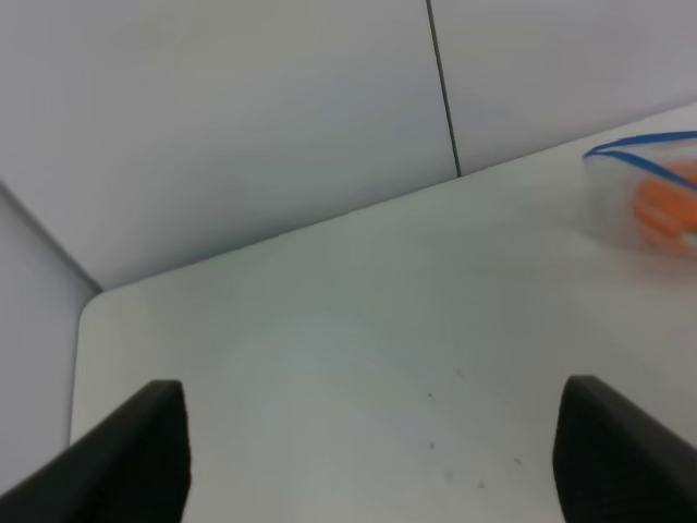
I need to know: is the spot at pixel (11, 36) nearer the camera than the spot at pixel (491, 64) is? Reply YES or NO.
YES
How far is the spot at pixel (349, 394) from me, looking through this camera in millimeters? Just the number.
515
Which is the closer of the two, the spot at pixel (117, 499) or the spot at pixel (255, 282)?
spot at pixel (117, 499)
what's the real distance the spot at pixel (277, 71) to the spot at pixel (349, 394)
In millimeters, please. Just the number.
302
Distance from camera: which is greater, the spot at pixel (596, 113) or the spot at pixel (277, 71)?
spot at pixel (596, 113)
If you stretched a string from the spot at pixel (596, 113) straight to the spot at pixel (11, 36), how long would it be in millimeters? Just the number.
565
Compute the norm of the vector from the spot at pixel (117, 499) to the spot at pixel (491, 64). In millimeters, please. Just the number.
622
